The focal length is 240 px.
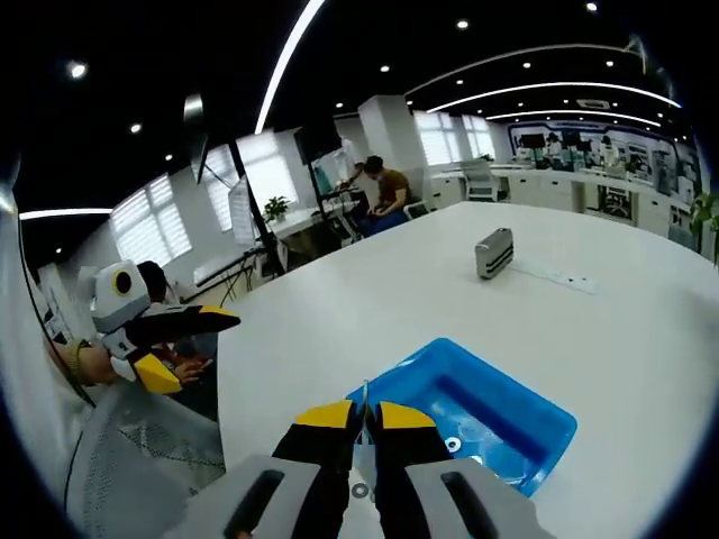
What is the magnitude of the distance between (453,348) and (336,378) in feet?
0.505

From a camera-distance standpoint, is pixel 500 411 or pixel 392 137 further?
pixel 392 137

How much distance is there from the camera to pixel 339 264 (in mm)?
666

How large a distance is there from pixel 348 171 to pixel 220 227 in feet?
8.924

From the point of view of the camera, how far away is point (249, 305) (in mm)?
587

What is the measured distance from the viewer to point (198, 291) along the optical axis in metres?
3.593

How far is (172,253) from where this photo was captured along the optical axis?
10.644 ft

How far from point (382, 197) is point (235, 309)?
1897 mm

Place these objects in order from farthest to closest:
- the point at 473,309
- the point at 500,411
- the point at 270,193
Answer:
the point at 270,193, the point at 473,309, the point at 500,411

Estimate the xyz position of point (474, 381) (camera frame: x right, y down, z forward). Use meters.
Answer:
(0.105, 0.088, 0.193)

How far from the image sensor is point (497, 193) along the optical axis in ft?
7.314

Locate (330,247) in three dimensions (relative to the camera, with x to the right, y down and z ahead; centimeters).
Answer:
(-35.1, -44.1, 258.4)

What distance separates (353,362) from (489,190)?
8.933 feet

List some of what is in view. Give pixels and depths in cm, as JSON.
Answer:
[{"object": "container", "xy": [494, 411], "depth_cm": 17.4}]

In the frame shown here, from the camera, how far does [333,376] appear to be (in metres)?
0.292

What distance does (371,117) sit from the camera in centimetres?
314.2

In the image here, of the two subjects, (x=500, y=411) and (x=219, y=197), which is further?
(x=219, y=197)

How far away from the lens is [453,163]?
461.7cm
